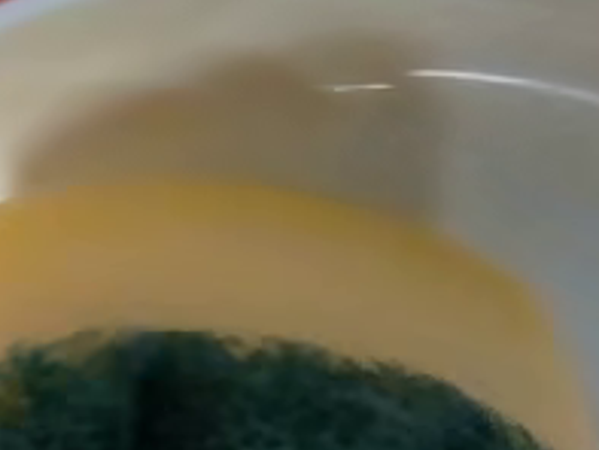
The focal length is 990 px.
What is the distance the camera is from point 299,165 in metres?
0.105

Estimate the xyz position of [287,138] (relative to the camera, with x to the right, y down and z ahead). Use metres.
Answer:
(-0.002, -0.009, 0.105)

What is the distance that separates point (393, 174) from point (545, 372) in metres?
0.027

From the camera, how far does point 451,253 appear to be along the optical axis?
108 mm

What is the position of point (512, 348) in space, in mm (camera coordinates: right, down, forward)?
(22, 13, 109)

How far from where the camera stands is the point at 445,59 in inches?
4.11

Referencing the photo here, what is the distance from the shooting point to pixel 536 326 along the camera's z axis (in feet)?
0.363

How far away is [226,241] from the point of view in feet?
0.323

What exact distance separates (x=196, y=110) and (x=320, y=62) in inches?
0.53

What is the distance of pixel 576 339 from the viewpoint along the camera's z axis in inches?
4.42

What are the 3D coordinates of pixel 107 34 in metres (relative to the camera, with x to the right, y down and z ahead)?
(-0.019, -0.018, 0.097)

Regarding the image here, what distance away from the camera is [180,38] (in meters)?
0.099

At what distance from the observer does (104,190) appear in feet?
0.328

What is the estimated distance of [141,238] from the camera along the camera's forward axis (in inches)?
3.80
